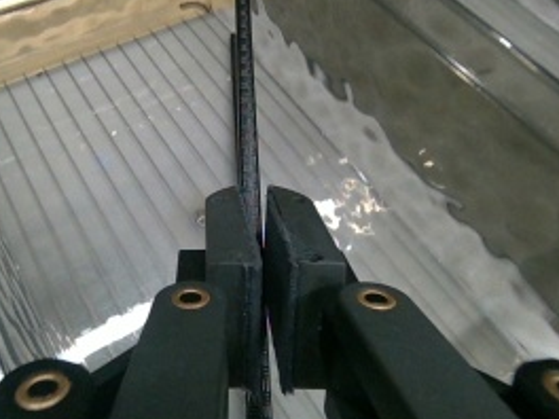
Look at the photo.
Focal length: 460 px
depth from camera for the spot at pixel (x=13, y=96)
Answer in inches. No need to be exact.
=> 8 in
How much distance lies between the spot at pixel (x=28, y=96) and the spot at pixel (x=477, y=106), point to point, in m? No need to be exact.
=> 0.19 m
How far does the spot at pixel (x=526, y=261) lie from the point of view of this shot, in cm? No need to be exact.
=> 17 cm
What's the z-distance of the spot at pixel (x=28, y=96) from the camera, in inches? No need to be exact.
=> 8 in
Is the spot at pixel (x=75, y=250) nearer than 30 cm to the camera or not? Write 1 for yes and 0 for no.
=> 1
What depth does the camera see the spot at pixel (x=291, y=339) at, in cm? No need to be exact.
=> 8 cm
